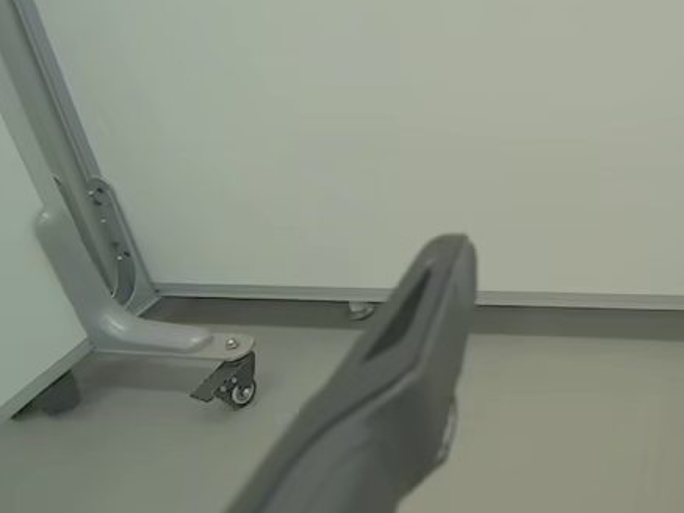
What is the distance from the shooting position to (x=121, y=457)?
1007mm

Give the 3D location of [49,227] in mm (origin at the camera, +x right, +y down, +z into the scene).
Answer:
(-314, -36, 1005)

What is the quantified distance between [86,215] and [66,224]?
7.5 centimetres

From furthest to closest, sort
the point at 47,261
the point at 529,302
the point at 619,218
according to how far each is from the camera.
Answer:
the point at 47,261
the point at 529,302
the point at 619,218

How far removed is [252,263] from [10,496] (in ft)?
1.170

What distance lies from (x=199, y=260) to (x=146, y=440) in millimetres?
236

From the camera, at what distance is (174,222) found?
3.636ft

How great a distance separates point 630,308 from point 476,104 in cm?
35.1

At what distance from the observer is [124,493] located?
37.25 inches

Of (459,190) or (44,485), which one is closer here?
(459,190)

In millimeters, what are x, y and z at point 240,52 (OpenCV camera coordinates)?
(-110, -231, 929)

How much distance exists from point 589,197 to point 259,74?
15.79 inches

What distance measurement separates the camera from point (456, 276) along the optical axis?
104 mm

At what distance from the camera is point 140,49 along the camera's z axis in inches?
38.90

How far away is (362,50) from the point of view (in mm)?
858

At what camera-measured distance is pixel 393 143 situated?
35.39 inches

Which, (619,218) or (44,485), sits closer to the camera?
(619,218)

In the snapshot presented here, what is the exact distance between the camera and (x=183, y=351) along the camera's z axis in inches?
40.40

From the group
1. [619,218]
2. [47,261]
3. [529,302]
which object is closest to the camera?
[619,218]

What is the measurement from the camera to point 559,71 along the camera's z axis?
76.3 centimetres

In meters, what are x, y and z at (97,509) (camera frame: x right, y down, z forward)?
(-0.241, 0.262, 0.938)

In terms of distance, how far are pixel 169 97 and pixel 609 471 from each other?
0.666m
